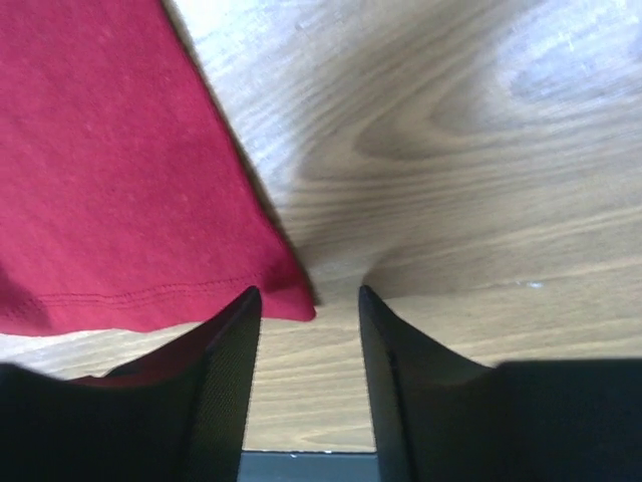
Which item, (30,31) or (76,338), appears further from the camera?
(76,338)

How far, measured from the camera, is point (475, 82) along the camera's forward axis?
94 millimetres

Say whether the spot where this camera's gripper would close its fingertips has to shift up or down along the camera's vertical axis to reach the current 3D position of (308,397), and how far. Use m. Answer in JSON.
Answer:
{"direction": "down", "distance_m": 0.063}

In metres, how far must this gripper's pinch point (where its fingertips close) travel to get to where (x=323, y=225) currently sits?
0.031

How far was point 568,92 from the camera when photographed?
0.091 meters

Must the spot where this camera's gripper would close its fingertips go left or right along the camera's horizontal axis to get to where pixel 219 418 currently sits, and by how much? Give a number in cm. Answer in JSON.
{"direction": "left", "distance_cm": 1.9}

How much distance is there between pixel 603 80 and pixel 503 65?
2.2 centimetres

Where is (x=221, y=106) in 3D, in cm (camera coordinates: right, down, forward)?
(-2.9, -3.9, 11.2)

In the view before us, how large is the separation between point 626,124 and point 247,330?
116mm

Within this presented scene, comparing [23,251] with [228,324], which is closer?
[228,324]

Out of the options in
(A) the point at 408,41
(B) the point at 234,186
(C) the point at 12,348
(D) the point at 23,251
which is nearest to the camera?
(A) the point at 408,41

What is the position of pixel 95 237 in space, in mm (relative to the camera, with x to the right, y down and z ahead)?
(-93, -2, 159)

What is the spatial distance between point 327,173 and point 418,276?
50mm

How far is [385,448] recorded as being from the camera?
0.095m

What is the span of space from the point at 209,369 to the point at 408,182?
73 millimetres

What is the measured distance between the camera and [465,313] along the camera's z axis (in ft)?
0.476

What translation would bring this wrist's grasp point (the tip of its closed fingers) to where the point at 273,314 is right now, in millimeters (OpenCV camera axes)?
(-15, 10, 16)

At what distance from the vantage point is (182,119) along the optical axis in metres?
0.116

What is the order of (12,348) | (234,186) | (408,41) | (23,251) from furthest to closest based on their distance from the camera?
(12,348) → (23,251) → (234,186) → (408,41)

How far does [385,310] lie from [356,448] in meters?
0.164

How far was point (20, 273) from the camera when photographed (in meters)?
0.187

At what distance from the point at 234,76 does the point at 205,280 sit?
85 millimetres

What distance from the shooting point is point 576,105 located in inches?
3.62

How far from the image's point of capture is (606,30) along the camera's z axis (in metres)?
0.082

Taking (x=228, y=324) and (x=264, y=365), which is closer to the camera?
(x=228, y=324)

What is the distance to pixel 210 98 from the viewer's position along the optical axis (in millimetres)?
111

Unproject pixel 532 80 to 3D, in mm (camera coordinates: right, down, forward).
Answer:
(48, -38, 91)
